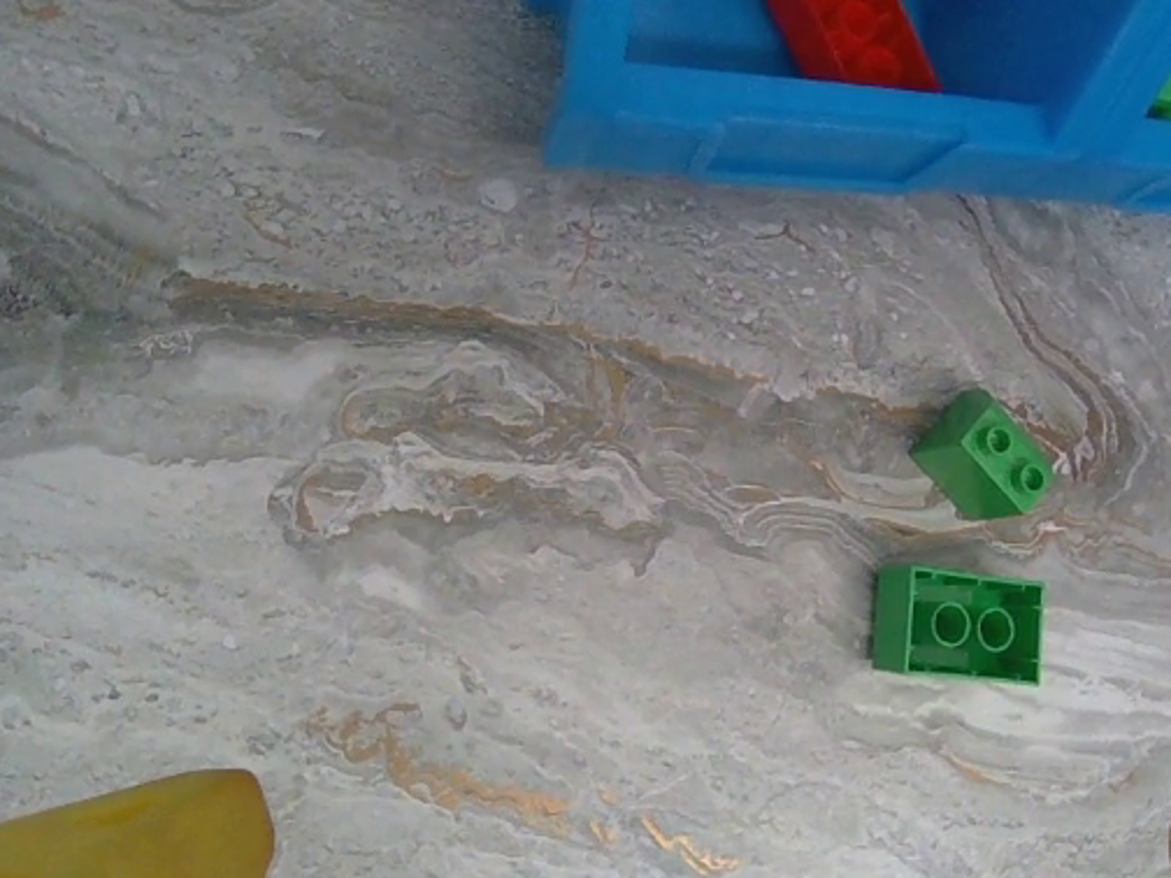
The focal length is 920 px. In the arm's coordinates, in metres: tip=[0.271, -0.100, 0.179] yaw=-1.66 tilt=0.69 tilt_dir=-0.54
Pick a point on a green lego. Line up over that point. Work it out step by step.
Green lego: pixel (942, 623)
Spot straight below the gripper: (515, 698)
Offset right in the picture: about 0.127 m
Offset up in the picture: about 0.020 m
Picture right, in the arm's axes = (cos(yaw), sin(yaw)) = (cos(-1.66), sin(-1.66)) = (-0.089, -0.996)
Picture up, in the arm's axes = (-sin(yaw), cos(yaw)) = (0.996, -0.089)
Move = offset right * picture right + offset up * picture up = 0.127 * (-0.089, -0.996) + 0.020 * (0.996, -0.089) = (0.009, -0.128) m
Goal = tip + move = (0.271, -0.100) + (0.009, -0.128) = (0.280, -0.228) m
Distance to move = sqrt(0.009^2 + (-0.128)^2) = 0.128 m
Lined up already (within 0.02 m)? 0.128 >= 0.02, so no
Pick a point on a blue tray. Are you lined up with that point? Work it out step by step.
Blue tray: pixel (1055, 22)
Spot straight below the gripper: (515, 698)
Offset right in the picture: about 0.135 m
Offset up in the picture: about 0.186 m
Picture right, in the arm's axes = (cos(yaw), sin(yaw)) = (cos(-1.66), sin(-1.66)) = (-0.089, -0.996)
Picture up, in the arm's axes = (-sin(yaw), cos(yaw)) = (0.996, -0.089)
Move = offset right * picture right + offset up * picture up = 0.135 * (-0.089, -0.996) + 0.186 * (0.996, -0.089) = (0.173, -0.151) m
Goal = tip + move = (0.271, -0.100) + (0.173, -0.151) = (0.444, -0.251) m
Distance to move = sqrt(0.173^2 + (-0.151)^2) = 0.230 m
Lined up (within 0.02 m)? 0.230 >= 0.02, so no
